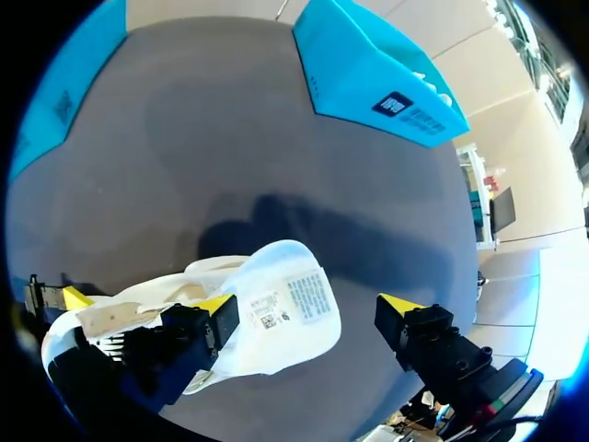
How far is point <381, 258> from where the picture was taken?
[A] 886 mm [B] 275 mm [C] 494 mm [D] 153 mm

B

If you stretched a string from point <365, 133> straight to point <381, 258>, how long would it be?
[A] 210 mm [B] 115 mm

A

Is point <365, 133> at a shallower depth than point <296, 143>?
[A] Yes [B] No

B

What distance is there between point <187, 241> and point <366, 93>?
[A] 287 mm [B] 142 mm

A

